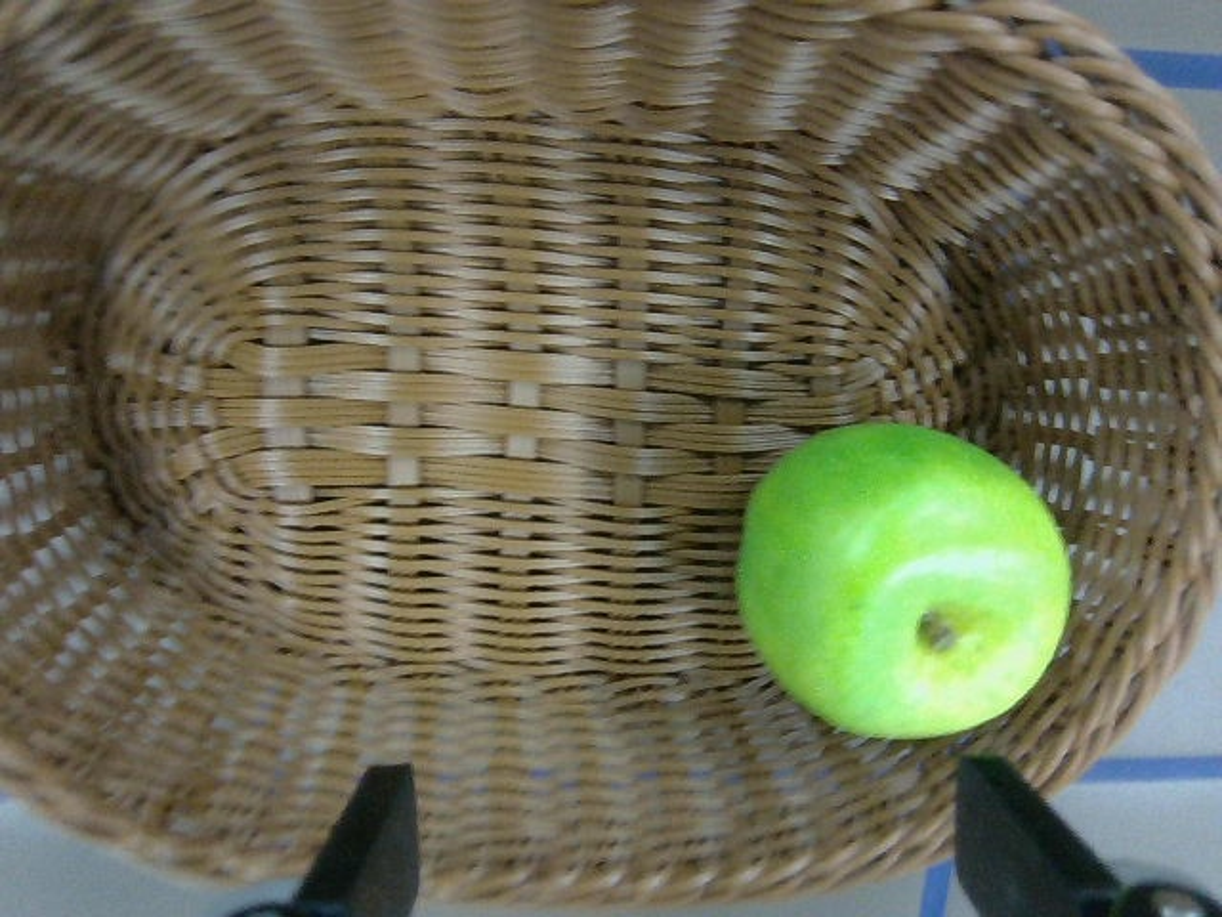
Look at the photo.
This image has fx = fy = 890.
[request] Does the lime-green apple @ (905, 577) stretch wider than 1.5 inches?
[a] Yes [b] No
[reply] a
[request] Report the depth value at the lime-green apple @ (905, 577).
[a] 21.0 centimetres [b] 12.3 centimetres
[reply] a
